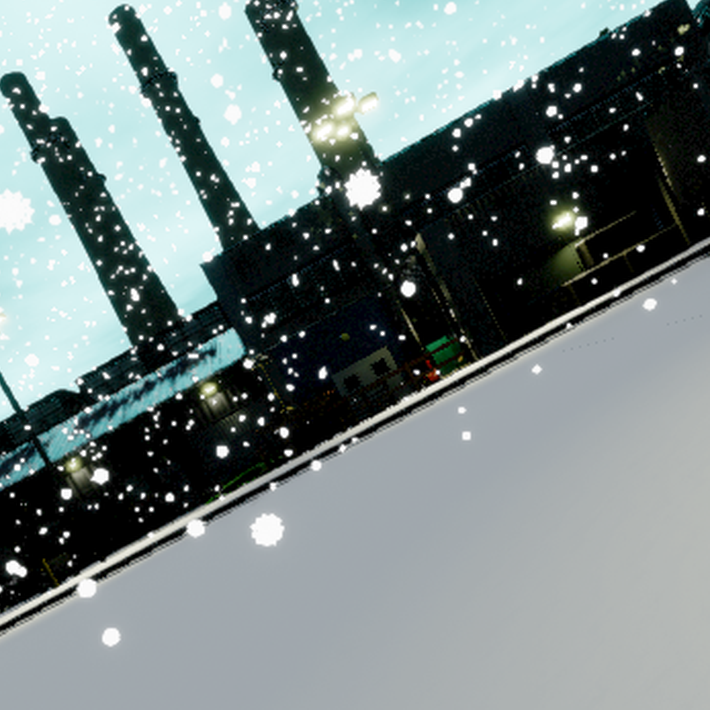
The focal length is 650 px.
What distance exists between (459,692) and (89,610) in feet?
38.9

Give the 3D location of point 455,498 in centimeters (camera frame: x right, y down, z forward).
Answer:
(85, 125, 551)

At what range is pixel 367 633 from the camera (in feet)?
11.1

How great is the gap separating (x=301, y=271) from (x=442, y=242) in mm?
9888

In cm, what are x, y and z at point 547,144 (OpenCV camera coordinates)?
(873, -931, 3258)

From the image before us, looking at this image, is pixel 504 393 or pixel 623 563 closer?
pixel 623 563

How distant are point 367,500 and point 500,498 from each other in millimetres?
3313

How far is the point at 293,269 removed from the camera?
32125mm

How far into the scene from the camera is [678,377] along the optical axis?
5.79m

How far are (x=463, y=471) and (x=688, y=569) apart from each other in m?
4.13

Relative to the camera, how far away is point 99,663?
20.7 feet

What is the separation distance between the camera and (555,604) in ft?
8.68

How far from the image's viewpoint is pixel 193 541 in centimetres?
1530

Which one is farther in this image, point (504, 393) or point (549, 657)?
point (504, 393)

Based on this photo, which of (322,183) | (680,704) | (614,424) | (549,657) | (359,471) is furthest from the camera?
(322,183)

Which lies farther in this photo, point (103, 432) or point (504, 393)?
point (103, 432)

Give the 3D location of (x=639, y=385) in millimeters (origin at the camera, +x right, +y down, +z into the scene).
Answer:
(2641, 338, 6290)

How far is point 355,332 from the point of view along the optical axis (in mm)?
31931

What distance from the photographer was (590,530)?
3289 mm

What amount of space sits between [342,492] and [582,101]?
28739mm

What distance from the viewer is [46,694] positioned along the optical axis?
6.11 metres

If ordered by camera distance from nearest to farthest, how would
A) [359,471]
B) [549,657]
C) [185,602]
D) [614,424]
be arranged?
[549,657], [614,424], [185,602], [359,471]

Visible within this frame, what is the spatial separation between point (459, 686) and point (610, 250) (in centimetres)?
2269
